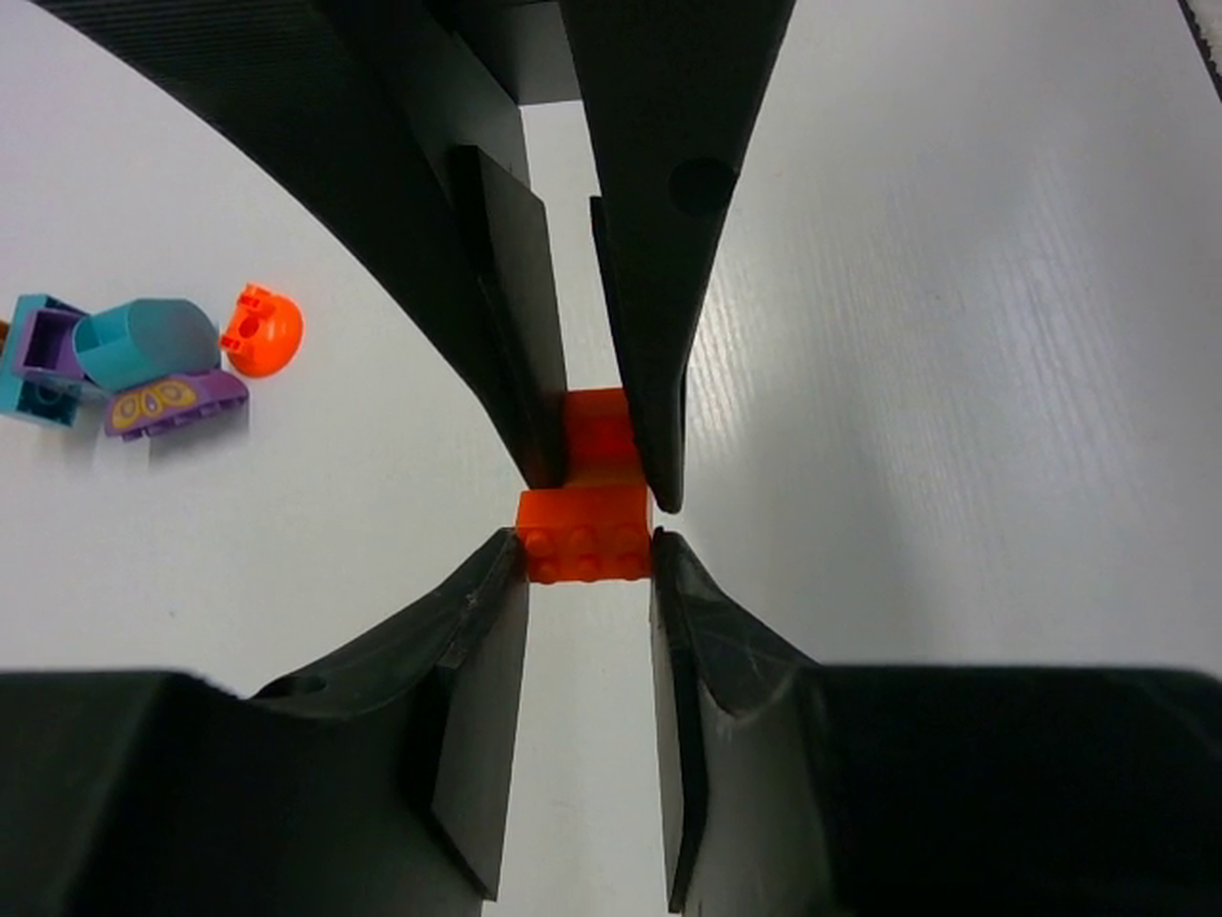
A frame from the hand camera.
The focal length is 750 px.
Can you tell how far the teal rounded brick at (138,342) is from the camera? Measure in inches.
The depth of the teal rounded brick at (138,342) is 14 in.
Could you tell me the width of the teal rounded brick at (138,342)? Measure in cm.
The teal rounded brick at (138,342) has a width of 4 cm.
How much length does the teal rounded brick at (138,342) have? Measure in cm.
The true length of the teal rounded brick at (138,342), not its pixel size, is 7 cm.
